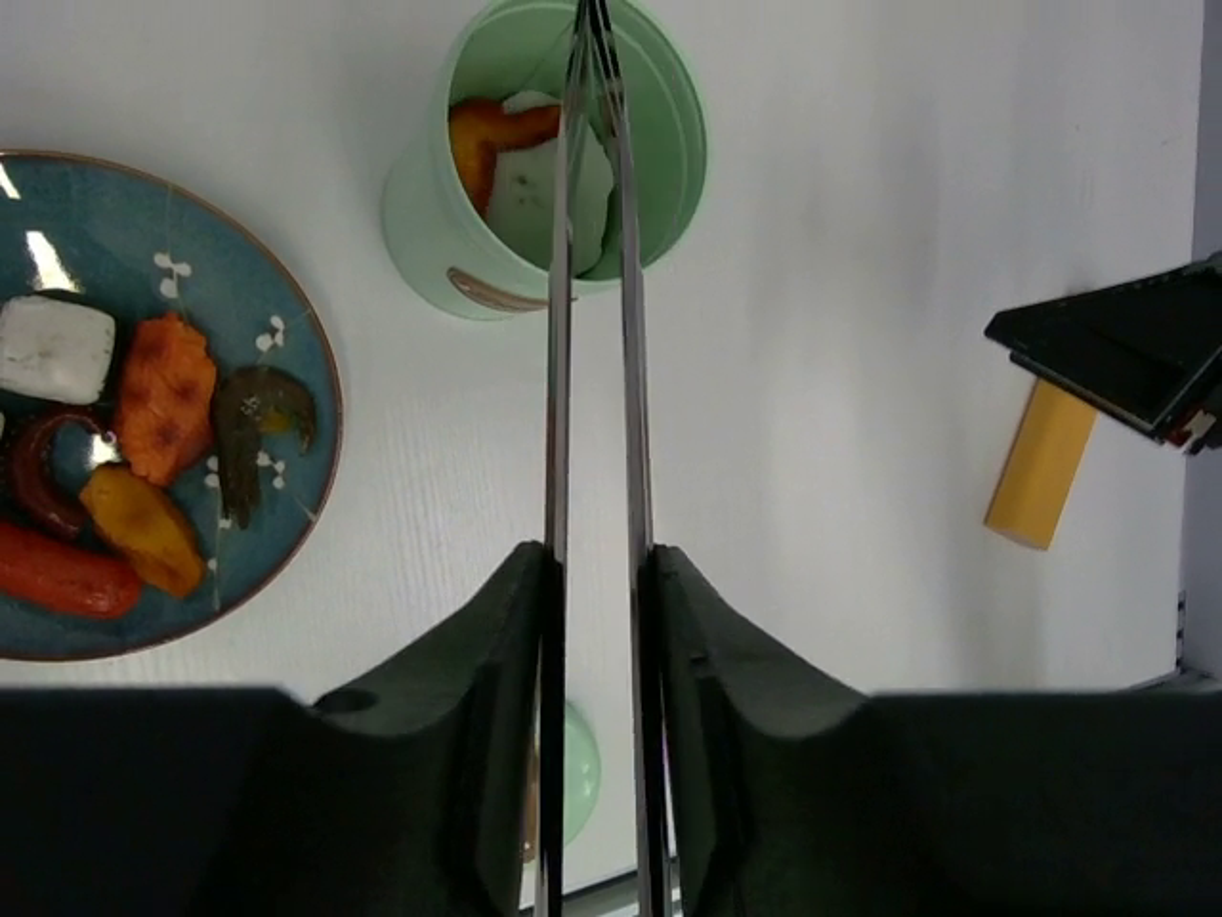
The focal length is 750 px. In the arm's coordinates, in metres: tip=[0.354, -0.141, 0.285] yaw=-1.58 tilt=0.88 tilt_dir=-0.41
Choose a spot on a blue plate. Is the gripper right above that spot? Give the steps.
Blue plate: pixel (100, 234)
Going straight down, the gripper lands at: (391, 464)
Offset right in the image ≈ -0.126 m
Offset up in the image ≈ 0.104 m
Image right, in the arm's axes = (cos(yaw), sin(yaw)) = (cos(-1.58), sin(-1.58)) = (-0.009, -1.000)
Image up, in the arm's axes = (-sin(yaw), cos(yaw)) = (1.000, -0.009)
Move = offset right * image right + offset up * image up = -0.126 * (-0.009, -1.000) + 0.104 * (1.000, -0.009) = (0.105, 0.125) m
Target = tip + move = (0.354, -0.141) + (0.105, 0.125) = (0.459, -0.016) m
Length of the move = sqrt(0.105^2 + 0.125^2) = 0.163 m
Lined up (within 0.02 m)? 0.163 >= 0.02, so no
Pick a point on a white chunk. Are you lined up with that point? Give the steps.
White chunk: pixel (58, 344)
Going straight down, the gripper lands at: (391, 464)
Offset right in the image ≈ -0.140 m
Offset up in the image ≈ 0.055 m
Image right, in the arm's axes = (cos(yaw), sin(yaw)) = (cos(-1.58), sin(-1.58)) = (-0.009, -1.000)
Image up, in the arm's axes = (-sin(yaw), cos(yaw)) = (1.000, -0.009)
Move = offset right * image right + offset up * image up = -0.140 * (-0.009, -1.000) + 0.055 * (1.000, -0.009) = (0.056, 0.140) m
Target = tip + move = (0.354, -0.141) + (0.056, 0.140) = (0.410, -0.001) m
Length of the move = sqrt(0.056^2 + 0.140^2) = 0.151 m
Lined up (within 0.02 m)? 0.151 >= 0.02, so no
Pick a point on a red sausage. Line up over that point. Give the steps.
Red sausage: pixel (52, 574)
Going straight down, the gripper lands at: (391, 464)
Offset right in the image ≈ -0.145 m
Offset up in the image ≈ -0.041 m
Image right, in the arm's axes = (cos(yaw), sin(yaw)) = (cos(-1.58), sin(-1.58)) = (-0.009, -1.000)
Image up, in the arm's axes = (-sin(yaw), cos(yaw)) = (1.000, -0.009)
Move = offset right * image right + offset up * image up = -0.145 * (-0.009, -1.000) + (-0.041) * (1.000, -0.009) = (-0.040, 0.145) m
Target = tip + move = (0.354, -0.141) + (-0.040, 0.145) = (0.314, 0.004) m
Length of the move = sqrt((-0.040)^2 + 0.145^2) = 0.150 m
Lined up already (within 0.02 m)? 0.150 >= 0.02, so no
